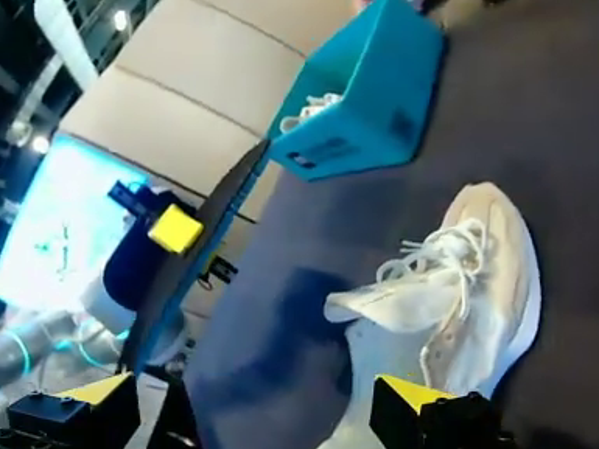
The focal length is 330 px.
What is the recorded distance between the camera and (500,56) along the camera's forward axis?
373mm

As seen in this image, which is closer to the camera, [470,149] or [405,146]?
[470,149]

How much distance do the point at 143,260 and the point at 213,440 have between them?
49.2cm

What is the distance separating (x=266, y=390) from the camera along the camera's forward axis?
49.5 cm

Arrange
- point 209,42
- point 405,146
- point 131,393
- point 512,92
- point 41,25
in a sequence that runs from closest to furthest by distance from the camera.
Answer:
point 131,393 → point 512,92 → point 405,146 → point 209,42 → point 41,25

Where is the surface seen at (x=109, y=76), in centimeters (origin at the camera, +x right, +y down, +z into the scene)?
(-125.3, -107.0, 182.6)

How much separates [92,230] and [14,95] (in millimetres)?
4622

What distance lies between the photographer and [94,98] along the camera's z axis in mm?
1726

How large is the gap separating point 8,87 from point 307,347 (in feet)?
19.481

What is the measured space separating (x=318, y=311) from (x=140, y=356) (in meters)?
0.370

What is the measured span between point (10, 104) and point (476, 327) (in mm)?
6292

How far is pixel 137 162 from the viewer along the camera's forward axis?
1.776m

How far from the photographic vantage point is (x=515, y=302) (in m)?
0.204

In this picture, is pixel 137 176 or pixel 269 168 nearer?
pixel 137 176

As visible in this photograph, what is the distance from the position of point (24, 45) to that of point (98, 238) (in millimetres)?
4679

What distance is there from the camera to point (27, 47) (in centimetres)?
333.1

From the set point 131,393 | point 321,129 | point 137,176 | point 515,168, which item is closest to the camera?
point 131,393

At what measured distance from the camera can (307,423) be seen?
14.75 inches

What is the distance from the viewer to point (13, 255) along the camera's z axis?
133.0 centimetres

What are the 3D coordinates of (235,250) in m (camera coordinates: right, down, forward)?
(-0.409, 0.169, 2.079)

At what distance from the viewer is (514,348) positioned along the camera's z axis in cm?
20.2

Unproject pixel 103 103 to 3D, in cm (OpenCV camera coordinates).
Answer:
(-122.8, -83.2, 175.1)

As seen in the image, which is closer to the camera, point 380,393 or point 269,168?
point 380,393
